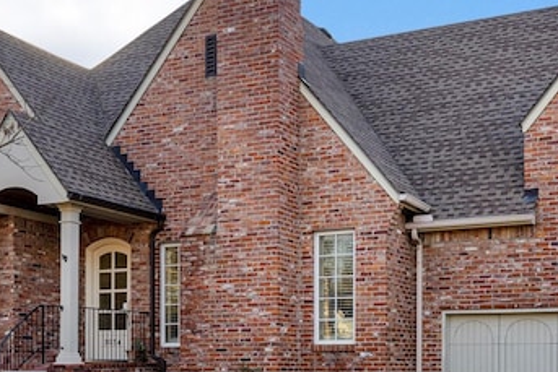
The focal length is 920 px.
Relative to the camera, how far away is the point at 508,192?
14124 millimetres

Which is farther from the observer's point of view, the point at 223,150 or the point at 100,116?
the point at 100,116

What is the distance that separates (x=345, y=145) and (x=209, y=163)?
2437mm

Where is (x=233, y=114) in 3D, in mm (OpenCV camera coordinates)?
(-722, -1136, 14663)

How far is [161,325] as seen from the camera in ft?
50.2

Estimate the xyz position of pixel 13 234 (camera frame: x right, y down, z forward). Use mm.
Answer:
(-4282, 789, 14977)

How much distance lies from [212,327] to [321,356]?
69.0 inches

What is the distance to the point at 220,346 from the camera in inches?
561

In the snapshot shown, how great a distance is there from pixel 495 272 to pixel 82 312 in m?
6.87

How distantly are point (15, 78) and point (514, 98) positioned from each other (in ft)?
28.4

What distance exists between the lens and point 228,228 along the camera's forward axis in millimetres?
14451

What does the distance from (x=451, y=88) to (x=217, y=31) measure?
4.39m

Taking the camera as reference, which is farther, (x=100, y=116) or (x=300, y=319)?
(x=100, y=116)

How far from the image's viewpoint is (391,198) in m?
13.9

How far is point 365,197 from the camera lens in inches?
558

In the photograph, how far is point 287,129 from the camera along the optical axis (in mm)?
14513

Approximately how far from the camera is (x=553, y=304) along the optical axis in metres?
13.5

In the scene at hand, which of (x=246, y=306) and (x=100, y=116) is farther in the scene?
(x=100, y=116)

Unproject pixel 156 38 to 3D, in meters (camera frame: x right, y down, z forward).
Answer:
(-2.46, -2.99, 18.67)

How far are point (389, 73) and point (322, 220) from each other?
446 centimetres

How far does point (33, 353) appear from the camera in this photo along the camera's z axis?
47.2 feet
